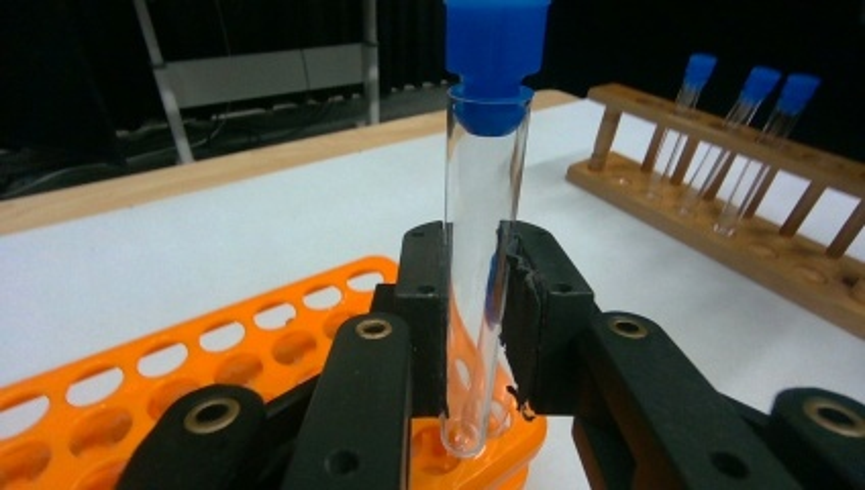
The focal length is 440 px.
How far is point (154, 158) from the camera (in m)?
1.70
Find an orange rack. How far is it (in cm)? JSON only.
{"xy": [80, 413], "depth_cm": 15.2}
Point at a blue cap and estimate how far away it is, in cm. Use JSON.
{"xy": [800, 86], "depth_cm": 26.8}
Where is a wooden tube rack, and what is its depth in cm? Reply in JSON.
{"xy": [806, 270], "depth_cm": 29.9}
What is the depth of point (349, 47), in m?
1.73
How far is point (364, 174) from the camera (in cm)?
40.1
